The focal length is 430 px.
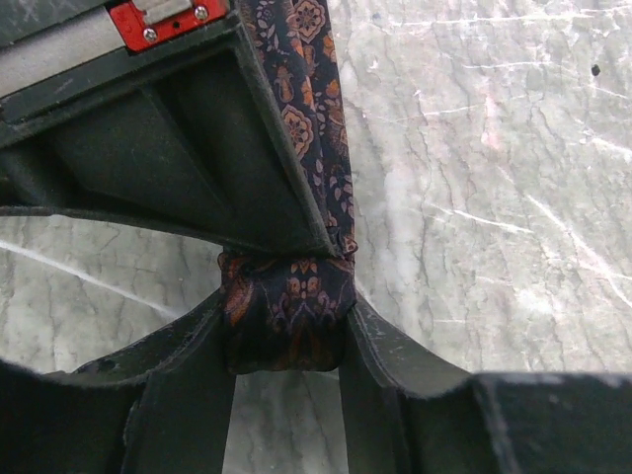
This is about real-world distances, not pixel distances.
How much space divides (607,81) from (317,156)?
141 mm

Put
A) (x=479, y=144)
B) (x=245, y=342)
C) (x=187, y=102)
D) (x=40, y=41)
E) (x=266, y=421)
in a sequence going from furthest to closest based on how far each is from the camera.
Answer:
(x=479, y=144) > (x=266, y=421) > (x=245, y=342) > (x=187, y=102) > (x=40, y=41)

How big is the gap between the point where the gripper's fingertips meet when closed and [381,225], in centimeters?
4.5

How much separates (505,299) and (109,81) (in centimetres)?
14.8

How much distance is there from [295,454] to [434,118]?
140 millimetres

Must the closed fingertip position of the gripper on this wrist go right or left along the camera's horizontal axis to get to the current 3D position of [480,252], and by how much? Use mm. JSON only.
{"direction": "right", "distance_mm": 73}

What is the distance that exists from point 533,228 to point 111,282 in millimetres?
163

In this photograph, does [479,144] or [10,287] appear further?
[479,144]

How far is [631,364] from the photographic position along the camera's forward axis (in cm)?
16.0

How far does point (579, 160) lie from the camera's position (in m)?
0.18

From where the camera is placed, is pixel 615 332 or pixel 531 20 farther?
pixel 531 20

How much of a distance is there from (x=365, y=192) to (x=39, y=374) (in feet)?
0.46

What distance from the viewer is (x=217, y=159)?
109 mm

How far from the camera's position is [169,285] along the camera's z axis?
15.6 centimetres

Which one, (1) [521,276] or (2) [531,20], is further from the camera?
(2) [531,20]

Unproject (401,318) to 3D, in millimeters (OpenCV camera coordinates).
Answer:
(32, 30, 159)

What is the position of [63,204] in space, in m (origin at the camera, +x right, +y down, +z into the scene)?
(-0.062, -0.008, 0.104)

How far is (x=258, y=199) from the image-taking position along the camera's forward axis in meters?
0.12

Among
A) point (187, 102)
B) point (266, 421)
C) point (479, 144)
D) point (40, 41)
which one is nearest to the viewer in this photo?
point (40, 41)

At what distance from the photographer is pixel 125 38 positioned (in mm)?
76

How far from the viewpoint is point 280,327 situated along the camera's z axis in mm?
120

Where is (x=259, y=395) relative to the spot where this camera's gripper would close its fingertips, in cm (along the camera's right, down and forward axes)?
(-1.1, 3.8, 0.1)

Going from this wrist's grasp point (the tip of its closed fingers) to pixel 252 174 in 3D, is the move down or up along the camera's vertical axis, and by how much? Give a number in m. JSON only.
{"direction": "up", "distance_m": 0.035}

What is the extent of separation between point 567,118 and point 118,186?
17.6cm

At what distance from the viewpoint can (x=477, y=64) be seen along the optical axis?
183 millimetres

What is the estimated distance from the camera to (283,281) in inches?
4.86

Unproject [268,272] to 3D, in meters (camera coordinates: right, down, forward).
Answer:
(-0.014, 0.010, 0.125)
